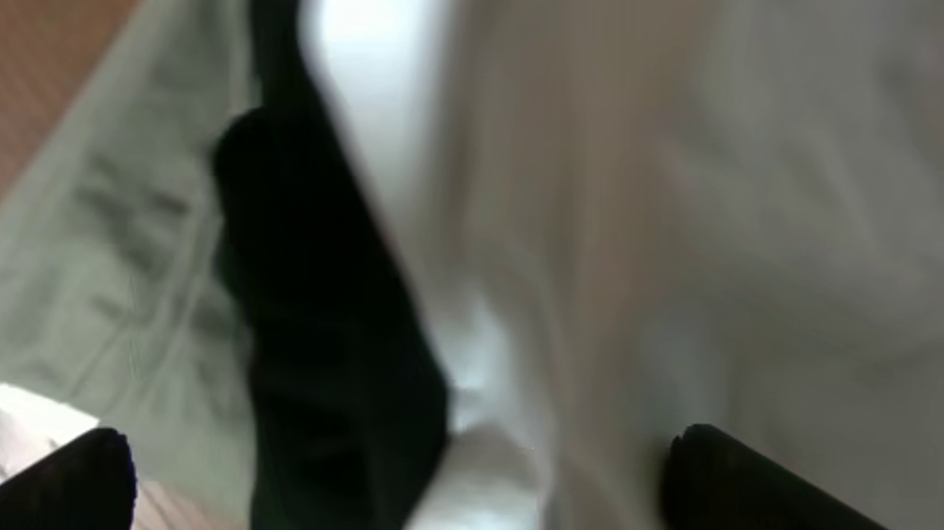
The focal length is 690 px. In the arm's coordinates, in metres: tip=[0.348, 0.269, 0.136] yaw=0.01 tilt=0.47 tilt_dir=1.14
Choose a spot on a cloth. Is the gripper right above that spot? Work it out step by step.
Cloth: at (344, 378)
Spot straight below the gripper: (358, 386)
Error right in the image ≈ -0.002 m
Error up in the image ≈ 0.001 m
Image right, in the arm's axes = (cos(yaw), sin(yaw)) = (cos(0.01), sin(0.01)) = (1.000, 0.010)
Image up, in the arm's axes = (-sin(yaw), cos(yaw)) = (-0.010, 1.000)
Move = error right × image right + error up × image up = -0.002 × (1.000, 0.010) + 0.001 × (-0.010, 1.000) = (-0.002, 0.001) m
New position = tip + move = (0.348, 0.269) + (-0.002, 0.001) = (0.346, 0.270) m
Length of the move = √((-0.002)² + 0.001²) = 0.002 m
Lined up (within 0.02 m)? 0.002 < 0.02, so yes
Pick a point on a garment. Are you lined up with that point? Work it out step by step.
Garment: at (94, 323)
Spot straight below the gripper: (358, 386)
Error right in the image ≈ -0.057 m
Error up in the image ≈ 0.006 m
Image right, in the arm's axes = (cos(yaw), sin(yaw)) = (cos(0.01), sin(0.01)) = (1.000, 0.010)
Image up, in the arm's axes = (-sin(yaw), cos(yaw)) = (-0.010, 1.000)
Move = error right × image right + error up × image up = -0.057 × (1.000, 0.010) + 0.006 × (-0.010, 1.000) = (-0.057, 0.005) m
New position = tip + move = (0.348, 0.269) + (-0.057, 0.005) = (0.291, 0.274) m
Length of the move = √((-0.057)² + 0.005²) = 0.057 m
Lined up (within 0.02 m)? 0.057 ≥ 0.02, so no
